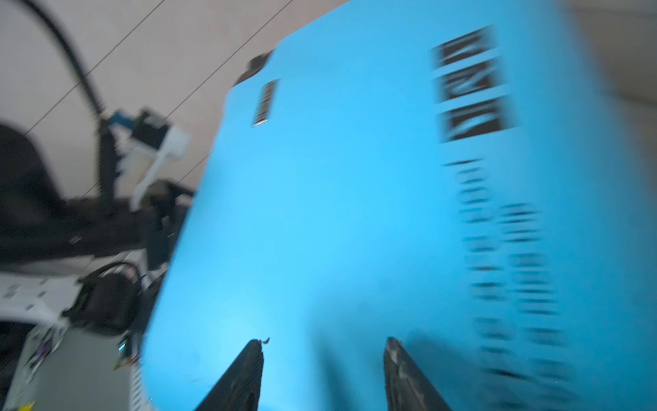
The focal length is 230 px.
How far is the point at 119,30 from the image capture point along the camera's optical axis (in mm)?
452

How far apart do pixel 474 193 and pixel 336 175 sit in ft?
0.238

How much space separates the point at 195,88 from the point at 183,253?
1.707 ft

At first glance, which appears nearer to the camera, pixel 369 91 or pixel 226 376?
pixel 226 376

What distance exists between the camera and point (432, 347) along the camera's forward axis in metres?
0.091

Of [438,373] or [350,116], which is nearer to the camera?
[438,373]

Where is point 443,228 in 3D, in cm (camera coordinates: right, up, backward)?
(5.6, -0.4, -10.2)

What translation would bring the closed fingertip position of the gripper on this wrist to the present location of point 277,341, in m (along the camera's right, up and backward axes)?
(-0.020, -0.009, -0.027)

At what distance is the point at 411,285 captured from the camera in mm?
101

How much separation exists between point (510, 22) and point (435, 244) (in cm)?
11.8

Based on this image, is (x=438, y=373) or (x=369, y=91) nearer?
(x=438, y=373)

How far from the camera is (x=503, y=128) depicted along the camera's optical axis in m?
0.104

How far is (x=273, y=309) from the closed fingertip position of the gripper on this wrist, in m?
0.043

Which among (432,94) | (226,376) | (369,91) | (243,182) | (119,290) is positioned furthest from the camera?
(119,290)

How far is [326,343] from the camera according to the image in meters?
0.110

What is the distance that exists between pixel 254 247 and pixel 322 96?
11.6 cm

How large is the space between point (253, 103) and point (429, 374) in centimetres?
23.7

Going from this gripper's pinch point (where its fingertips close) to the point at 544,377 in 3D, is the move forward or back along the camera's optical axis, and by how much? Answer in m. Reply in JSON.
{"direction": "back", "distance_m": 0.020}

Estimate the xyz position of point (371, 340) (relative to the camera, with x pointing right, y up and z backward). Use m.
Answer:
(0.024, -0.050, -0.102)

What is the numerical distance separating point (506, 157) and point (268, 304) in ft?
0.442

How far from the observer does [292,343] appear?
0.386 feet

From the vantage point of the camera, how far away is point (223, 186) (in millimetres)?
200

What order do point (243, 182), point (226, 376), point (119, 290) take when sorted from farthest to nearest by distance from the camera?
point (119, 290)
point (243, 182)
point (226, 376)

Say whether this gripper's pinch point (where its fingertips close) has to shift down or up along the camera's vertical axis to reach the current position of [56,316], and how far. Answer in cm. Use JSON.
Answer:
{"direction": "down", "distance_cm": 8.1}

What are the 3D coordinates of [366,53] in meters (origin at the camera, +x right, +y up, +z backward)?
(0.036, 0.113, -0.168)

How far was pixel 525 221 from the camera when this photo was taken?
89mm

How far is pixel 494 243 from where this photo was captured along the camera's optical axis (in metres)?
0.092
